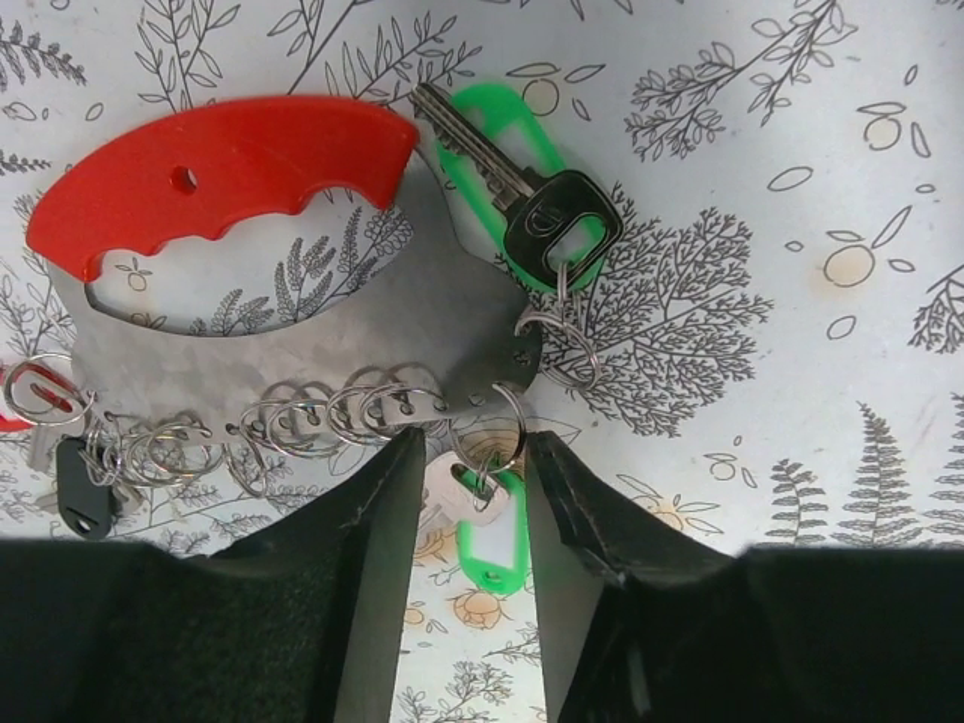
1. Would someone who claims the red curved clip lies left of the image centre be mistaken?
No
2. If the arm must grab whichever item is horizontally nearer the right edge of the image, which does it take, the red curved clip or the green tag at column 503, row 109?
The green tag
